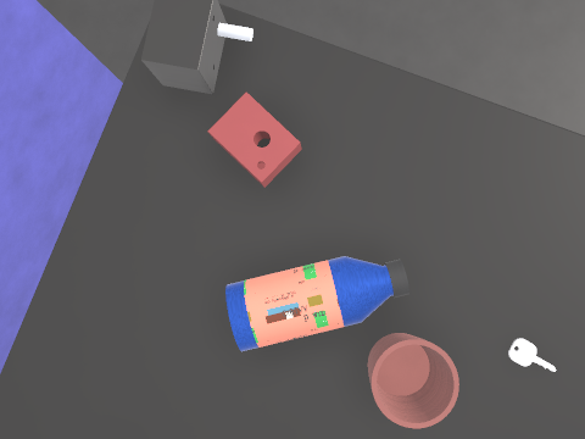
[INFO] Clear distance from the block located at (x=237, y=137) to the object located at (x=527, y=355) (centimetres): 25.1
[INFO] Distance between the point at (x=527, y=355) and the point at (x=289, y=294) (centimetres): 21.5
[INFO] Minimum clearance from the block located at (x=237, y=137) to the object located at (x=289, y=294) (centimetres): 7.7
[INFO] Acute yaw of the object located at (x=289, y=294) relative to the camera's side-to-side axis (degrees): 13
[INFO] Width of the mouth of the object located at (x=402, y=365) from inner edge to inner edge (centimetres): 5.5
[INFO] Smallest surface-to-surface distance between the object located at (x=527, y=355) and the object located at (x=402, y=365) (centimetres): 6.6
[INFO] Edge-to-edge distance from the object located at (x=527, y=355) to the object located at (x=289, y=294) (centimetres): 10.4
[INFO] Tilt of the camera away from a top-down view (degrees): 7
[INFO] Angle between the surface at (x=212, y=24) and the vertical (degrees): 3
